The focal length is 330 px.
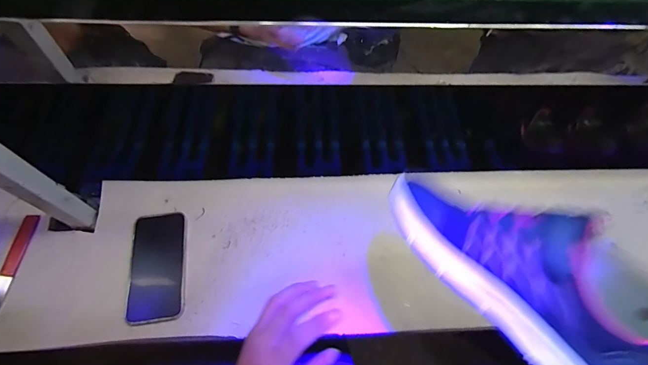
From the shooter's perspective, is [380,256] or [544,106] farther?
[544,106]

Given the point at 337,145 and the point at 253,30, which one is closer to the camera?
the point at 253,30

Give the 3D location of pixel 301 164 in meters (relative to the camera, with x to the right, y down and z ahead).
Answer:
(-0.048, -0.037, 0.681)

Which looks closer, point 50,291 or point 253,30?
point 50,291

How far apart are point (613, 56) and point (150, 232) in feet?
3.038

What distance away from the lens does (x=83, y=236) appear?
1.659 feet

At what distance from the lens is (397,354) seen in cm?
109.4

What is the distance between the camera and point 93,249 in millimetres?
500

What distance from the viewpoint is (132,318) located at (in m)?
0.459

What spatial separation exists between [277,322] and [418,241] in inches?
6.63

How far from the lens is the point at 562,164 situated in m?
0.652

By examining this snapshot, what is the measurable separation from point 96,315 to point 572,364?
55.1cm

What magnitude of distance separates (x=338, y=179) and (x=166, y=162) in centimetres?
36.1

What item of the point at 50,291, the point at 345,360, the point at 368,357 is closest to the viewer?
the point at 50,291

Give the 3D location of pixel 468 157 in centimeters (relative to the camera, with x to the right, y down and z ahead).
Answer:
(30.7, -5.3, 70.7)

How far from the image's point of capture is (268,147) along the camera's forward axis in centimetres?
69.1

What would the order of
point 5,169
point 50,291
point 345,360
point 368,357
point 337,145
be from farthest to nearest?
1. point 368,357
2. point 337,145
3. point 345,360
4. point 50,291
5. point 5,169

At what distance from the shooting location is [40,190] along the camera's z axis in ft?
1.358

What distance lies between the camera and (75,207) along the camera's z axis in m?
0.478

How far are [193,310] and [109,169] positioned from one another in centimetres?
38.8

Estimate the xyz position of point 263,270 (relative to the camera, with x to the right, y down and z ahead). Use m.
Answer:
(-0.096, 0.139, 0.517)

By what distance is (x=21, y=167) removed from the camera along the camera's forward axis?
378mm

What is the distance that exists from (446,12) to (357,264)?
14.56 inches
